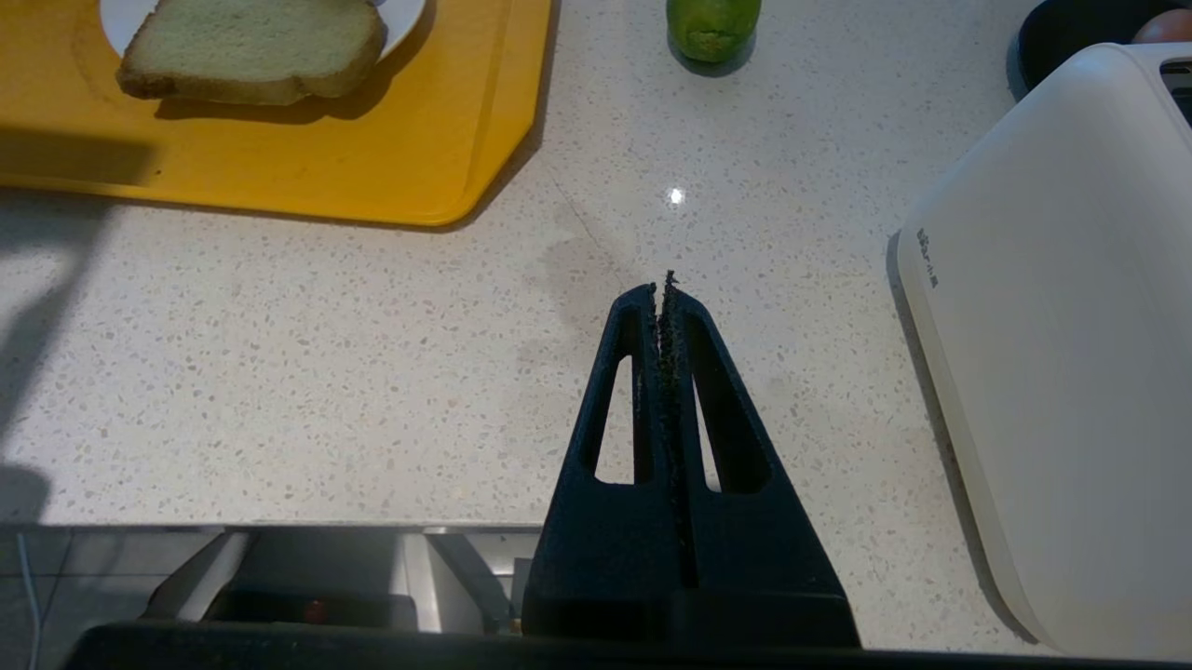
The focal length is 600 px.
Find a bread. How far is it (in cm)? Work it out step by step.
Position in the image: (251, 46)
Edges: (124, 53), (381, 53)
Apparent size = 381 - 124 = 257 px
Physical size: about 14.2 cm
Distance from the camera = focal length * physical size / apparent size = 600 * 14.2 / 257 = 33.2 cm
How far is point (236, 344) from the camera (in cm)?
31.5
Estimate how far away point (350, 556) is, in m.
0.285
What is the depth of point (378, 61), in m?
0.373
